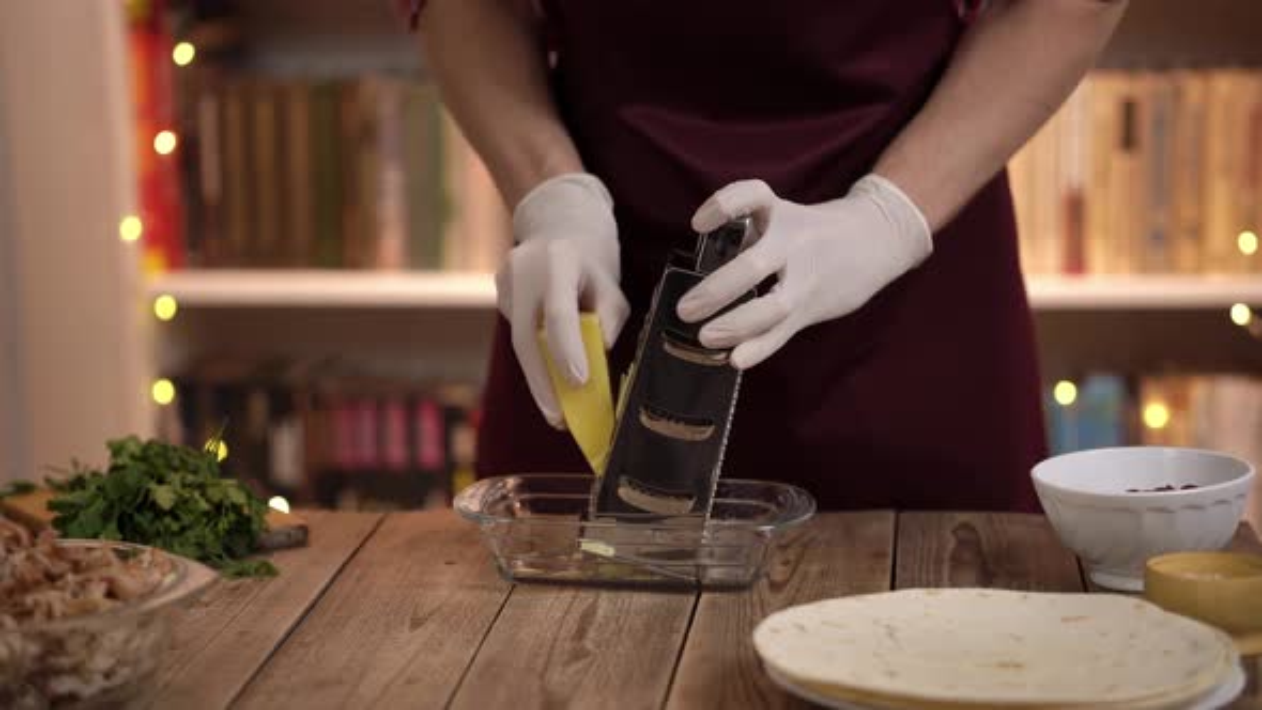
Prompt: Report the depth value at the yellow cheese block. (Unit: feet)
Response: Somewhere near 7.0 feet.

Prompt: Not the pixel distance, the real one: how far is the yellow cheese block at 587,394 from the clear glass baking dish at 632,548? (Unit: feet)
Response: Approximately 0.5 feet.

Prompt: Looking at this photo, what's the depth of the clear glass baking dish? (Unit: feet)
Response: Estimated at 6.7 feet.

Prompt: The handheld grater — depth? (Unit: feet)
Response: Looks like 6.8 feet.

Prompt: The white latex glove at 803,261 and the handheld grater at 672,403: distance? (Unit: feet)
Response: Straight line: 0.7 feet.

